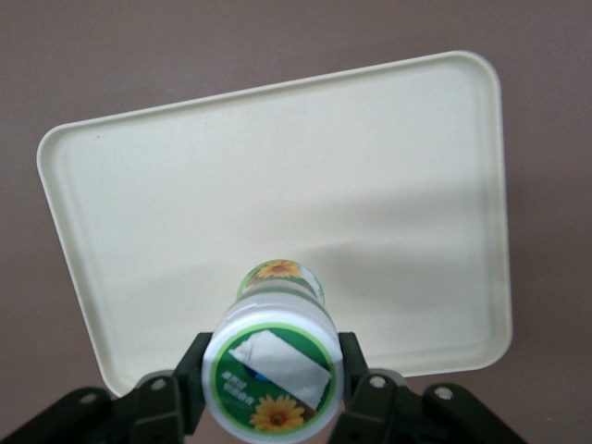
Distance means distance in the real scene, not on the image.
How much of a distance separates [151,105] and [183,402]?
0.259 m

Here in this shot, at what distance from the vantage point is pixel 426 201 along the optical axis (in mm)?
297

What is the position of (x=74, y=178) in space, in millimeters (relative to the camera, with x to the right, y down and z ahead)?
(-201, -40, 314)

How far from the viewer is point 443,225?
300 millimetres

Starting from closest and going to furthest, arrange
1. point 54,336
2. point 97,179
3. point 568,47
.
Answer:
1. point 568,47
2. point 97,179
3. point 54,336

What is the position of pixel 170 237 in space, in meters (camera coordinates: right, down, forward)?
(-0.116, 0.013, 0.319)

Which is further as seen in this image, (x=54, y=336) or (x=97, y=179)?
(x=54, y=336)

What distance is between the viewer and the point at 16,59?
298mm

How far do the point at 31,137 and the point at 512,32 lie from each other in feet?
1.333

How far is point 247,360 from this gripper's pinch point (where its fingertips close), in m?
0.030

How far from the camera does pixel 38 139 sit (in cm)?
31.1

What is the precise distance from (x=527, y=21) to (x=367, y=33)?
0.392 feet

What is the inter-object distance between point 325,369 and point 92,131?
28.9cm

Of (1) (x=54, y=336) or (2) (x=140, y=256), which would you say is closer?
(2) (x=140, y=256)

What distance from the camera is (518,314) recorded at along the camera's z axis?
313 millimetres

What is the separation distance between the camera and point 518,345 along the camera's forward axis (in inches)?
12.57

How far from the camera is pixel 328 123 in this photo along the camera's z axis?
0.290 m

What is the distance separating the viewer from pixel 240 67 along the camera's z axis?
0.942 feet

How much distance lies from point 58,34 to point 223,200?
19.1cm

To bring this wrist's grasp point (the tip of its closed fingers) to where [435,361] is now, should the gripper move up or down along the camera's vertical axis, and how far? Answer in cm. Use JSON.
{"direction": "down", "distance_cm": 7.3}

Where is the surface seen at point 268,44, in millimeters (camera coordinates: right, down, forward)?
(-25, -142, 282)

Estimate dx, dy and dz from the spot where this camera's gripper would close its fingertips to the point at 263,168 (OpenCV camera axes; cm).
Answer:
(-2.2, -9.9, 14.6)

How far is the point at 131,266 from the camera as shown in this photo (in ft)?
1.074

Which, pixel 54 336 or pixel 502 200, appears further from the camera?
pixel 54 336

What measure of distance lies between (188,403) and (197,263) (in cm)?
21.9

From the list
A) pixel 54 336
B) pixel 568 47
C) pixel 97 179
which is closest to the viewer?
pixel 568 47

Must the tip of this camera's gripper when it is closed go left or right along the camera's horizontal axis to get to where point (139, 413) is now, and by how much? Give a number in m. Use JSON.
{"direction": "left", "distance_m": 0.032}
